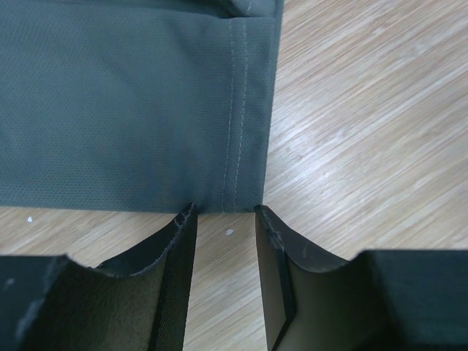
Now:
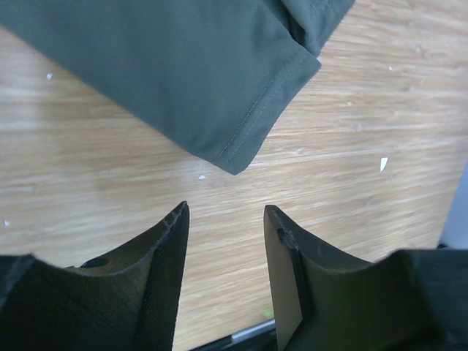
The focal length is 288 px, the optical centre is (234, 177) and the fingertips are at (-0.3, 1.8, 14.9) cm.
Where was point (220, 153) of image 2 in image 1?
[221, 197]
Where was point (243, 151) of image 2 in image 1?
[244, 182]
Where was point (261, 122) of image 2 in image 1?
[250, 136]
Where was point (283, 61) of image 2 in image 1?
[228, 51]
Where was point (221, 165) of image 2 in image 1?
[233, 209]
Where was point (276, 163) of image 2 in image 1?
[317, 166]
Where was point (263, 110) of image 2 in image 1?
[244, 121]
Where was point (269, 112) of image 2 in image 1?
[252, 118]
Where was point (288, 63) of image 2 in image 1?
[234, 48]
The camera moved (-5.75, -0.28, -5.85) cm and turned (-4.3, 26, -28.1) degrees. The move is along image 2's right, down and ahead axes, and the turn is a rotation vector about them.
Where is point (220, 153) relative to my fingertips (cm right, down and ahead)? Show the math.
Same point in image 1: (221, 197)
Lens distortion: small
Corrected for the turn = (221, 197) rotated by (4.3, -26, 28.1) degrees = (79, 133)
Shift in x = 79 - 220 = -141 px
Pixels from centre = 79 - 234 = -155 px
Depth = (focal length · move right - pixels from centre · move ahead) / shift = (288 · (-5.75) - (-155) · (-5.85)) / (-141) = (-1656 - 906.75) / (-141) = -2562.75 / (-141) = 18.2 cm
Right of the camera = (x - centre x) · depth / focal length = (220 - 234) · 18.2 / 288 = -0.9 cm
Down from the camera = (y - centre y) · depth / focal length = (153 - 177) · 18.2 / 288 = -1.5 cm
Offset = (right, down, depth) - fingertips = (-0.9, -1.5, 18.2) - (-0.3, 1.8, 14.9) = (-0.6, -3.3, 3.3) cm
Between the fingers? no
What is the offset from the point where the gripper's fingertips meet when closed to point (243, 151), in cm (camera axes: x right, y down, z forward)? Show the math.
Same point in image 1: (244, 182)
Lens distortion: small
Corrected for the turn = (244, 182) rotated by (4.3, -26, 28.1) degrees = (113, 131)
Shift in x = 113 - 243 = -130 px
Pixels from centre = 113 - 234 = -121 px
Depth = (focal length · move right - pixels from centre · move ahead) / shift = (288 · (-5.75) - (-121) · (-5.85)) / (-130) = (-1656 - 707.85) / (-130) = -2363.85 / (-130) = 18.2 cm
Right of the camera = (x - centre x) · depth / focal length = (243 - 234) · 18.2 / 288 = 0.6 cm
Down from the camera = (y - centre y) · depth / focal length = (151 - 177) · 18.2 / 288 = -1.6 cm
Offset = (right, down, depth) - fingertips = (0.6, -1.6, 18.2) - (-0.3, 1.8, 14.9) = (0.9, -3.4, 3.3) cm
Between the fingers? no
